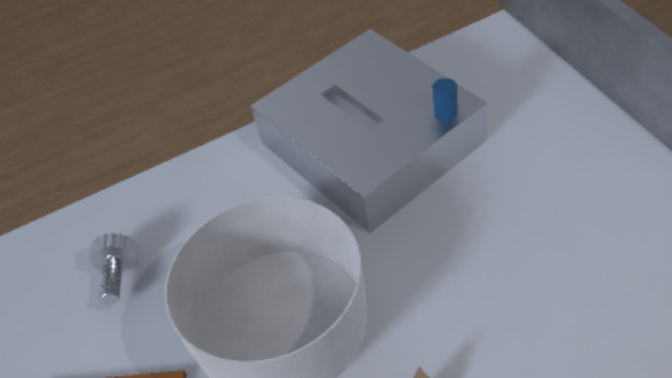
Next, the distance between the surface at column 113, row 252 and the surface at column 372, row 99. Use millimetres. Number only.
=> 325
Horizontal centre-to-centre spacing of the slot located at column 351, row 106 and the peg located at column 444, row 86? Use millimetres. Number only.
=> 109
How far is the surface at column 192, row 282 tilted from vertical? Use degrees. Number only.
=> 3
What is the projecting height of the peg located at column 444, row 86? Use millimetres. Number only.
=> 41
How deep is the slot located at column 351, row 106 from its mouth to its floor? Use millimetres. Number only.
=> 14
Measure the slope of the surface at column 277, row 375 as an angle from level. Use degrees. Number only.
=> 88
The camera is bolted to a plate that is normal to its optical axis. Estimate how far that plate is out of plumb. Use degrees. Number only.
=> 49
